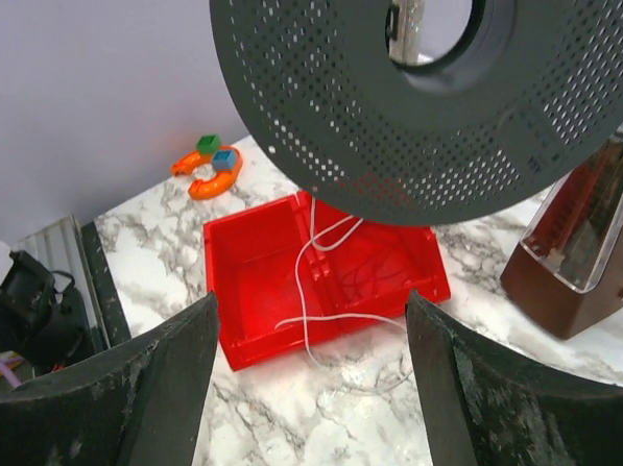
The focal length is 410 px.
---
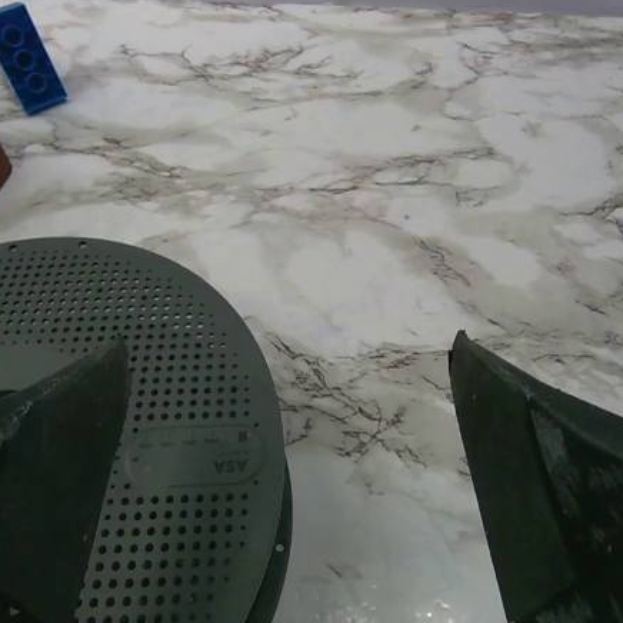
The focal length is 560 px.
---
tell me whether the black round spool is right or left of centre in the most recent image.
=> left
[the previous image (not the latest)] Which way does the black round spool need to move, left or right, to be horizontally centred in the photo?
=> left
